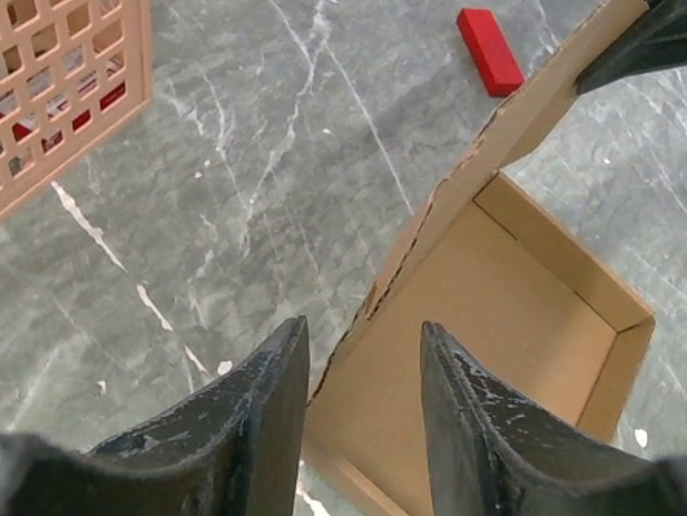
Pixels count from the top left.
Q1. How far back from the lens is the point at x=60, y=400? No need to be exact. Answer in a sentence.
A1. The point at x=60, y=400 lies at roughly 28 cm from the camera.

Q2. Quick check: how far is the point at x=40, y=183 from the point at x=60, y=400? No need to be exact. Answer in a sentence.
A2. The distance from the point at x=40, y=183 to the point at x=60, y=400 is 12 cm.

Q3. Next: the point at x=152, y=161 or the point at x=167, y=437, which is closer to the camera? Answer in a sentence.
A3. Measured from the camera, the closer of the point at x=152, y=161 and the point at x=167, y=437 is the point at x=167, y=437.

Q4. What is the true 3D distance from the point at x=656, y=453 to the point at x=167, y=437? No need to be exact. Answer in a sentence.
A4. The distance from the point at x=656, y=453 to the point at x=167, y=437 is 35 cm.

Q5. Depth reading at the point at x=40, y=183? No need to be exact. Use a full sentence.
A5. The distance from the camera to the point at x=40, y=183 comes out to 33 cm.

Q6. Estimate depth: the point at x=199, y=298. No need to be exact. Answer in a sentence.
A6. The camera sees the point at x=199, y=298 at a depth of 33 cm.

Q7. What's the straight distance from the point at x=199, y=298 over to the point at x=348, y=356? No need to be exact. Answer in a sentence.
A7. In the real scene, the point at x=199, y=298 and the point at x=348, y=356 are separated by 9 cm, point to point.

